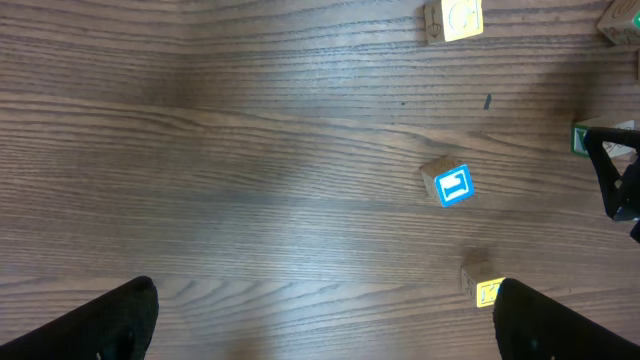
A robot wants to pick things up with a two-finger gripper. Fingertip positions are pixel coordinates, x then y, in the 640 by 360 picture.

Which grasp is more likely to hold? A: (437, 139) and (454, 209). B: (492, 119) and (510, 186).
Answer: A

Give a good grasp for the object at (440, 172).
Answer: [[422, 218], [466, 133]]

